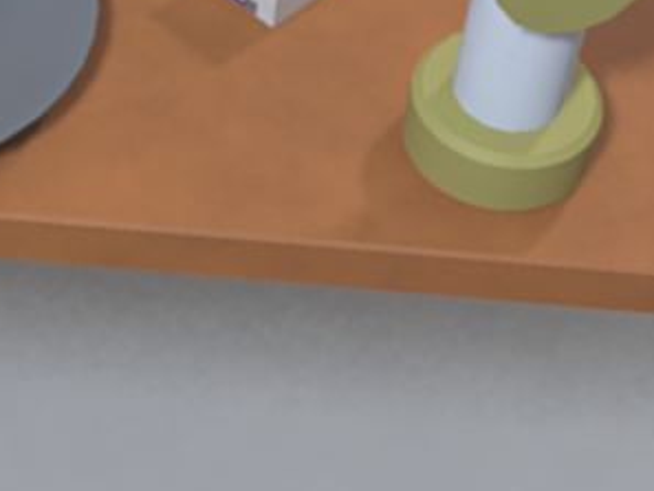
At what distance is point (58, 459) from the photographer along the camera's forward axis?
6.592 feet

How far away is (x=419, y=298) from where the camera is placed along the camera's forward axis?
7.113ft

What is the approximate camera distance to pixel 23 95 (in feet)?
3.269

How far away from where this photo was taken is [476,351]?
2.136m

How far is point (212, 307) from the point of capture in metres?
2.134
